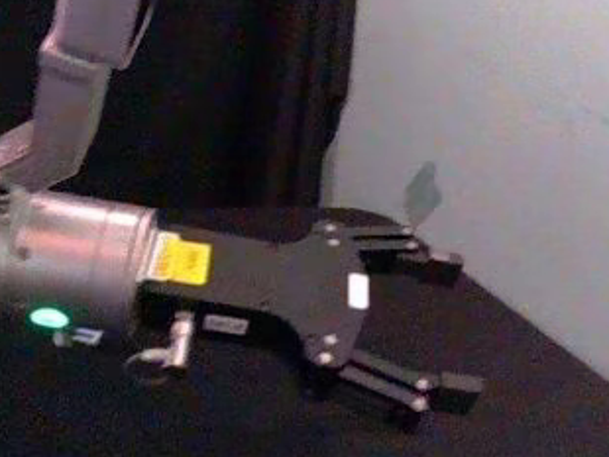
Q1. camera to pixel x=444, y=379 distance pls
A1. Approximately 318 mm.

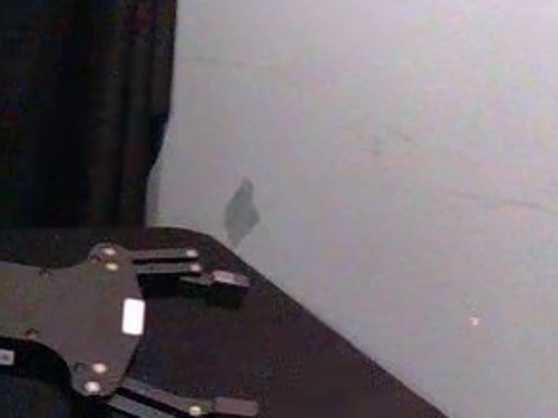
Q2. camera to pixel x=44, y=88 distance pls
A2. Approximately 925 mm.

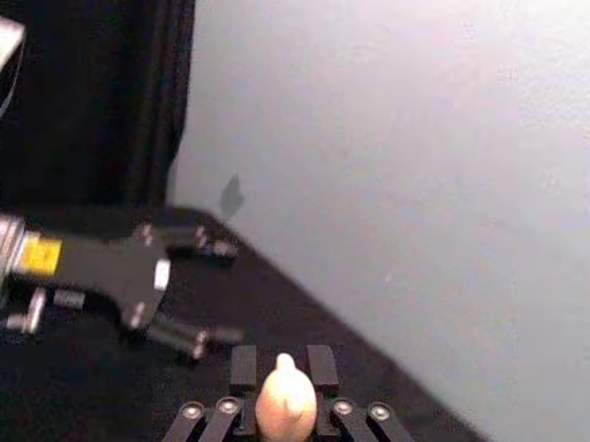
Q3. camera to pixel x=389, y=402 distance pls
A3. Approximately 494 mm.

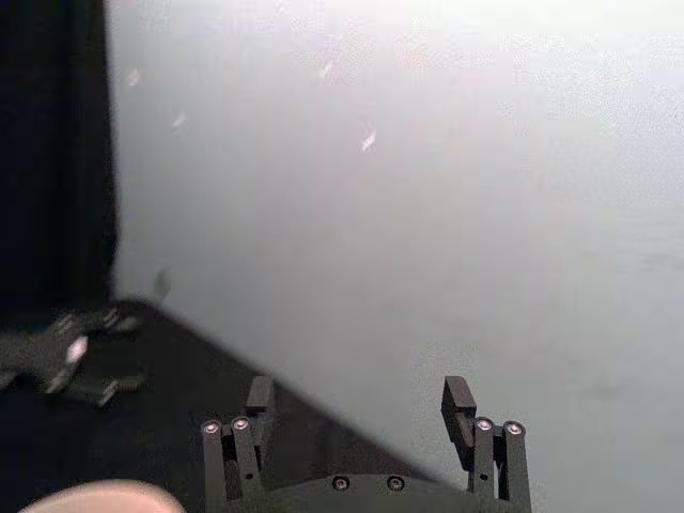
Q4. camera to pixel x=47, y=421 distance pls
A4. Approximately 496 mm.

